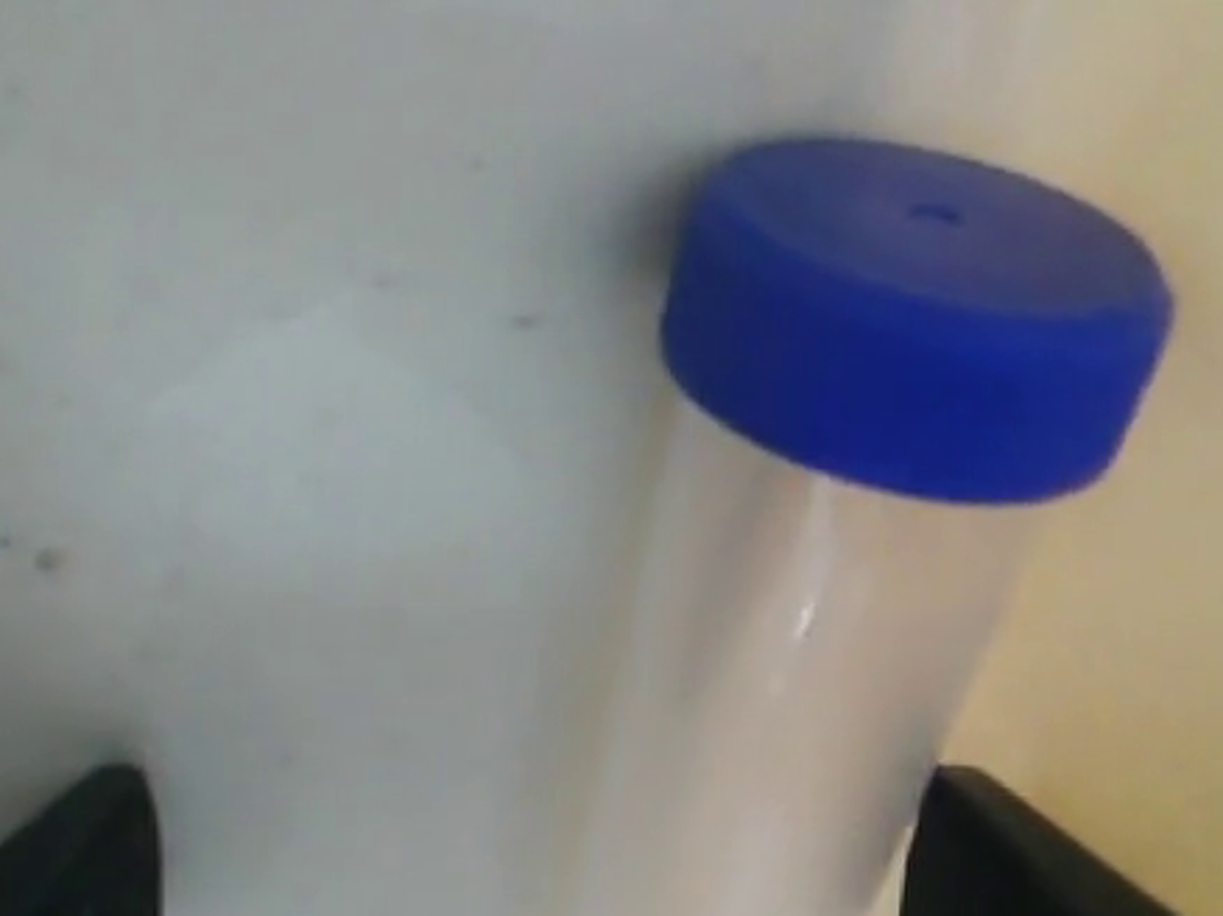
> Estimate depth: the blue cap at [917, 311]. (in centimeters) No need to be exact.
8 centimeters
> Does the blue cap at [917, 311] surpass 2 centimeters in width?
yes
